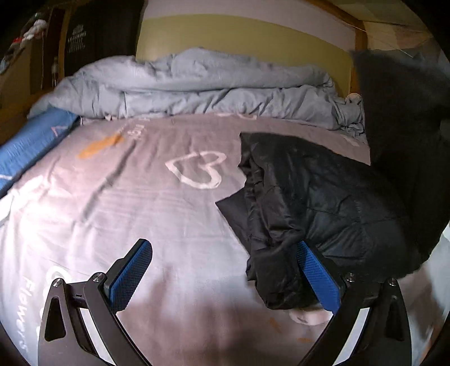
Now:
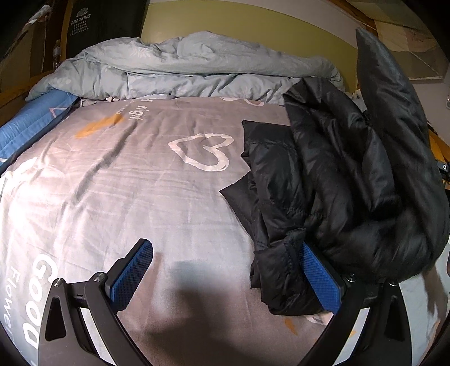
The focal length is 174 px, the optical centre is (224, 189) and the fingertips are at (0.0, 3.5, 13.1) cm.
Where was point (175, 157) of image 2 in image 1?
[172, 176]
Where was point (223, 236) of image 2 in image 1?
[214, 248]
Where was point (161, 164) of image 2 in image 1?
[160, 184]
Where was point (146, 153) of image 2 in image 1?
[146, 173]
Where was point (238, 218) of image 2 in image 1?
[231, 228]
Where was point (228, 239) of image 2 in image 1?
[219, 250]
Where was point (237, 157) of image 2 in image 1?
[229, 173]
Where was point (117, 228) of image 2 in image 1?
[122, 242]
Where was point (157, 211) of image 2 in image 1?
[156, 227]
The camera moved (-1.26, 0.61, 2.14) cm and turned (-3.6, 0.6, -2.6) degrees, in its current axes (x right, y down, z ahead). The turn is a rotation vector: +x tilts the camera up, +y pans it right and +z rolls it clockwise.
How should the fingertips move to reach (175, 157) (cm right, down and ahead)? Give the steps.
Match in image 1: (172, 176)
Lens distortion: small
Corrected for the turn = (172, 176) rotated by (3.6, -0.6, 2.6) degrees = (171, 162)
Disparity in y = 162 - 157 = 5 px, too small to triangulate
Estimated depth: about 24.2 cm
Right of the camera: about -7.1 cm
Down from the camera: about -4.6 cm
From the fingertips = (right, down, depth) - fingertips = (-7.1, -4.6, 24.2) - (0.0, 3.5, 13.1) = (-7.1, -8.1, 11.1) cm
Between the fingers? no
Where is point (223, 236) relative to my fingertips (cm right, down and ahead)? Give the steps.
Match in image 1: (214, 248)
Lens distortion: small
Corrected for the turn = (214, 248) rotated by (3.6, -0.6, 2.6) degrees = (210, 236)
Disparity in x = 210 - 223 = -13 px
Pixels from centre = 210 - 224 = -14 px
Depth = (focal length * move right - pixels from centre * move ahead) / disparity = (174 * (-1.26) - (-14) * 2.14) / (-13) = (-219.24 - (-29.96)) / (-13) = -189.28 / (-13) = 14.6 cm
Right of the camera = (x - centre x) * depth / focal length = (223 - 224) * 14.6 / 174 = -0.1 cm
Down from the camera = (y - centre y) * depth / focal length = (236 - 189) * 14.6 / 174 = 3.9 cm
From the fingertips = (right, down, depth) - fingertips = (-0.1, 3.9, 14.6) - (0.0, 3.5, 13.1) = (-0.1, 0.4, 1.5) cm
Between the fingers? maybe
